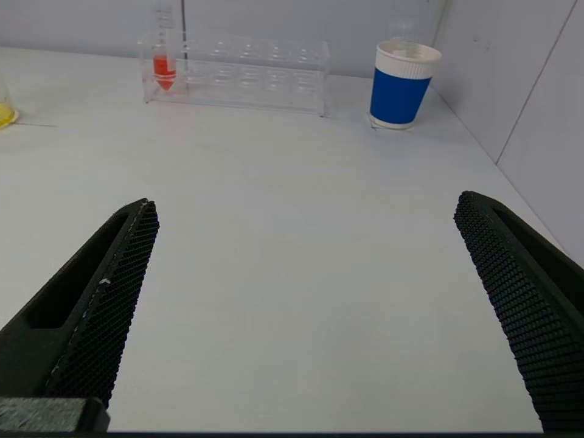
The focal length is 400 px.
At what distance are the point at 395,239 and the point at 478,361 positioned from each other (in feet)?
0.386

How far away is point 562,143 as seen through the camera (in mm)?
370

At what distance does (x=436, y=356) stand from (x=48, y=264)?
0.274 m

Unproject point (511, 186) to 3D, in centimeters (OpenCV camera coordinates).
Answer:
(23.5, -3.5, 43.3)

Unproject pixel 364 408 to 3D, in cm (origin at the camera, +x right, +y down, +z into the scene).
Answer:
(4.0, 10.6, 22.0)

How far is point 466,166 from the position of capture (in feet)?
1.498

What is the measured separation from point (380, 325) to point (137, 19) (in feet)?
2.001

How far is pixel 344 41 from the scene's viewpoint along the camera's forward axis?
653 millimetres

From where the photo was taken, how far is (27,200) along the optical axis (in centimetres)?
33.1

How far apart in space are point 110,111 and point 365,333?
408 millimetres

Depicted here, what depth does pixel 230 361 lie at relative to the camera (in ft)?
0.768

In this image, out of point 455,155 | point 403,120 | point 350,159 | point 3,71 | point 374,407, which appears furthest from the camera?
point 3,71

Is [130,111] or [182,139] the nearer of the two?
[182,139]

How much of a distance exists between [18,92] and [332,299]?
19.55 inches

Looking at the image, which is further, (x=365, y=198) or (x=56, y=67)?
(x=56, y=67)

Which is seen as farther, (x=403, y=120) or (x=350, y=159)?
(x=403, y=120)

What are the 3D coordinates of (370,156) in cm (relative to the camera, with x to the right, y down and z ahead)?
(8.8, -7.0, 45.2)

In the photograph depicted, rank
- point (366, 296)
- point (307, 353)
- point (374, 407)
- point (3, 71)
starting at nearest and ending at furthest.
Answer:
point (374, 407)
point (307, 353)
point (366, 296)
point (3, 71)

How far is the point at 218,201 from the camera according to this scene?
357mm

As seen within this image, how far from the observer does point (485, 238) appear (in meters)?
0.108

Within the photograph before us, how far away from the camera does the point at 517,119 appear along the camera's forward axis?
437 millimetres

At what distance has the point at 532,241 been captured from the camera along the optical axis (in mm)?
97

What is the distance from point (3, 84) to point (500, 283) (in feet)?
1.717
